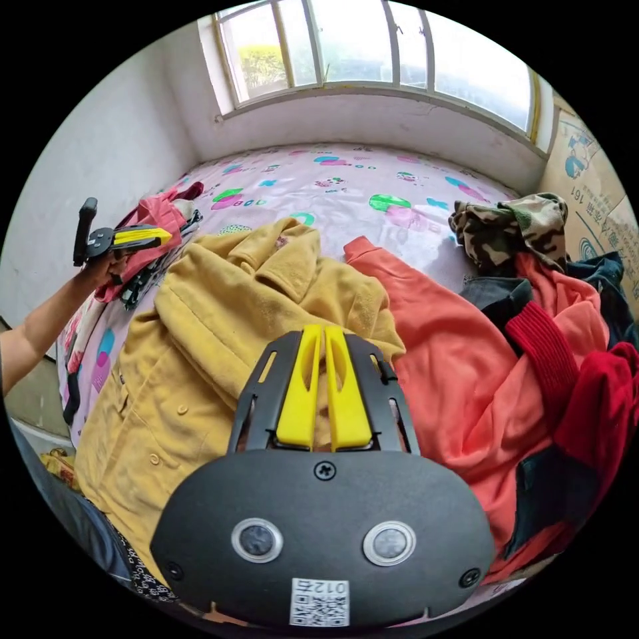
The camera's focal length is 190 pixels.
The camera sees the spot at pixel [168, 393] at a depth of twenty-eight centimetres.
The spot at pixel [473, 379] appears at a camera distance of twenty-one centimetres.
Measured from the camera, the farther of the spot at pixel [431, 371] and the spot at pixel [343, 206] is the spot at pixel [343, 206].
